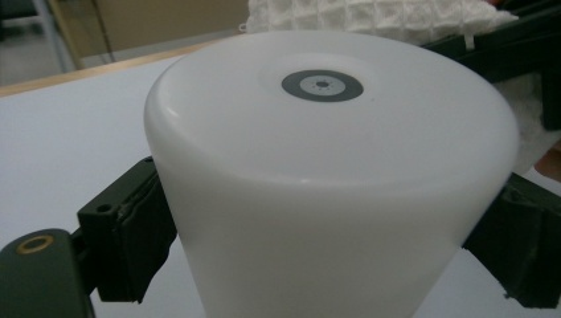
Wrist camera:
- Guess how far the spot at pixel [28, 36] is from the lens. [metres] Leave out the unit.
= 2.701
- Depth-wise, which is further back, the spot at pixel [474, 305] or the spot at pixel [126, 220]?
= spot at pixel [474, 305]
- Is the spot at pixel [514, 190] at less than 0.17 m from the camera?
= Yes
